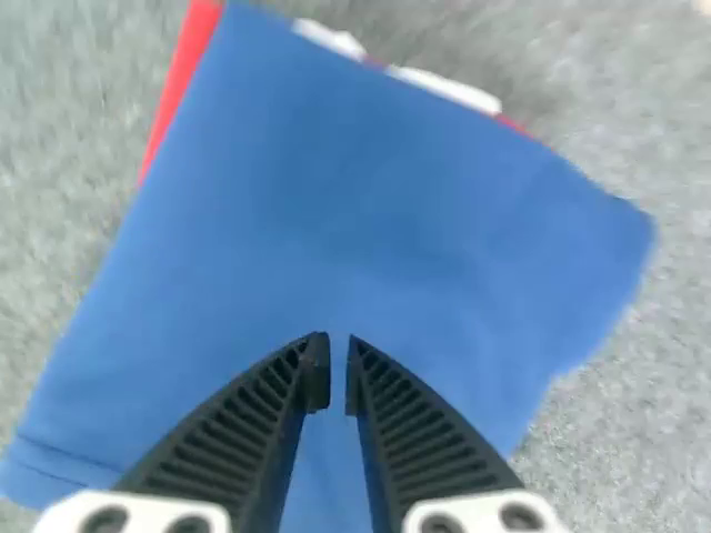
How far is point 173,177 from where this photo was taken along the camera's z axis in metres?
0.154

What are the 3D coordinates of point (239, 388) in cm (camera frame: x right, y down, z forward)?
(-2.7, 2.6, 10.7)

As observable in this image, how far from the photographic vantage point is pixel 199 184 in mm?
155

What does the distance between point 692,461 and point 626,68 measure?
0.595 feet

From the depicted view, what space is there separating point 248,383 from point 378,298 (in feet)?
0.205

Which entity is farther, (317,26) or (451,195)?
(317,26)

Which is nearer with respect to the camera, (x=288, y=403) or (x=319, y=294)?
(x=288, y=403)

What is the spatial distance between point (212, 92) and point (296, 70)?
2.6cm

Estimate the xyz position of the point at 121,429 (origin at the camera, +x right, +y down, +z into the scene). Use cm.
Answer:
(-7.5, 5.0, 15.5)

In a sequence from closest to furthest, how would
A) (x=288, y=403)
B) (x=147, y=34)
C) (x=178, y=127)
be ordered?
(x=288, y=403), (x=178, y=127), (x=147, y=34)

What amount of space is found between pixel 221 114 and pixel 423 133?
0.063 meters

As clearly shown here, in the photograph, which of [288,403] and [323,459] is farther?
[323,459]

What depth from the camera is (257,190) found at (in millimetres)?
157

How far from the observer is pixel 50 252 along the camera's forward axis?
8.10 inches

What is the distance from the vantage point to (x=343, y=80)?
155 millimetres

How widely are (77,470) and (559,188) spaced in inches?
6.84

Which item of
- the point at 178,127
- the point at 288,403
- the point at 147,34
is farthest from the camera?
the point at 147,34

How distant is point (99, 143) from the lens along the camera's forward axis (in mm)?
205

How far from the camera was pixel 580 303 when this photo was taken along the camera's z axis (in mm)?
162

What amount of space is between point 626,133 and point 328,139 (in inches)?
5.61

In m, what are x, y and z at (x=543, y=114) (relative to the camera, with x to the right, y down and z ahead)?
(0.077, -0.066, 0.218)

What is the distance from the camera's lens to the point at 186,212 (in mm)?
156

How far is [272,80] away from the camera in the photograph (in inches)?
6.06
